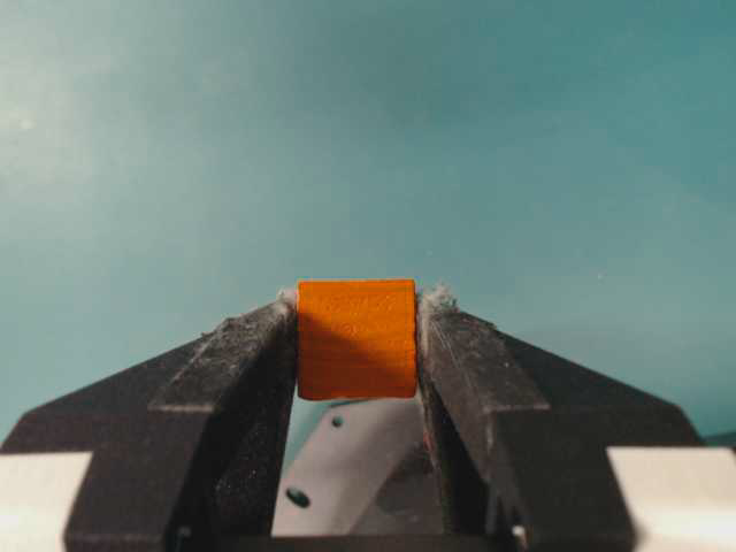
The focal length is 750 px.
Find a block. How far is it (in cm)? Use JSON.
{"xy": [357, 322], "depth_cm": 15.4}
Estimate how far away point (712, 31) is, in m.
0.339
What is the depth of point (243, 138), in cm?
35.8
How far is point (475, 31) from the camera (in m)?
0.349
